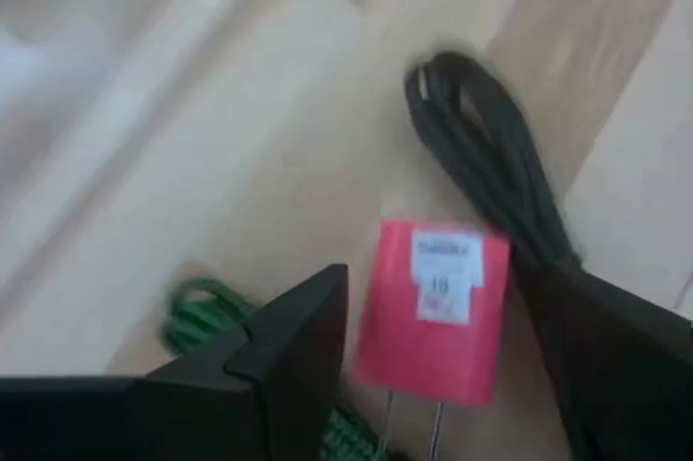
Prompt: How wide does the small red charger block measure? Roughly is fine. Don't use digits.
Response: Three centimetres.

